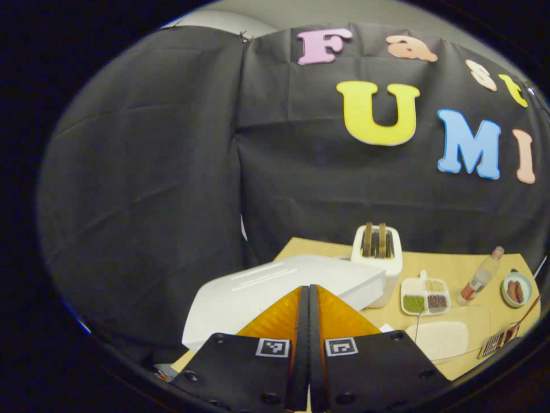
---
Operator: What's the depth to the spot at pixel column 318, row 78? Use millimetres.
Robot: roughly 593 mm
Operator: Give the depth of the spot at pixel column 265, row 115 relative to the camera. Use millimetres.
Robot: roughly 773 mm
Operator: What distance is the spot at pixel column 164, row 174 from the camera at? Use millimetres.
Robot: roughly 631 mm
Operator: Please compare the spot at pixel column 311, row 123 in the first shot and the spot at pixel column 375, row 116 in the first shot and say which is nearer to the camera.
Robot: the spot at pixel column 375, row 116 in the first shot
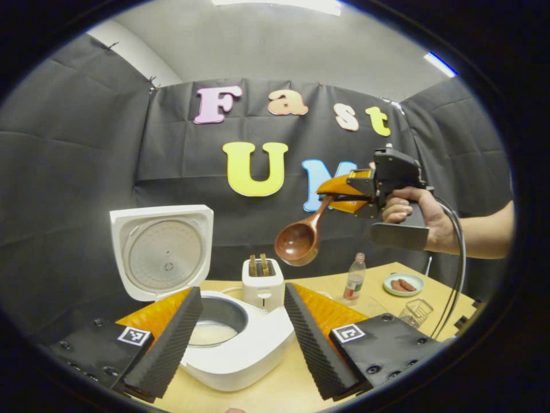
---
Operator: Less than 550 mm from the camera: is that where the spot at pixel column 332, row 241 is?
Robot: no
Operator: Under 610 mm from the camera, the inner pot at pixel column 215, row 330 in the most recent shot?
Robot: yes
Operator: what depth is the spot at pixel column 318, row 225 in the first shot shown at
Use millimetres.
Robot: roughly 871 mm
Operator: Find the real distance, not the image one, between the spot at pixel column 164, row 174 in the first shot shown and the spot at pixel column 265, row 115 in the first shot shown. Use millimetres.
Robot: roughly 535 mm
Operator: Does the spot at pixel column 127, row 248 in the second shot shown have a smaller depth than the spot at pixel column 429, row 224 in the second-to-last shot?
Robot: yes
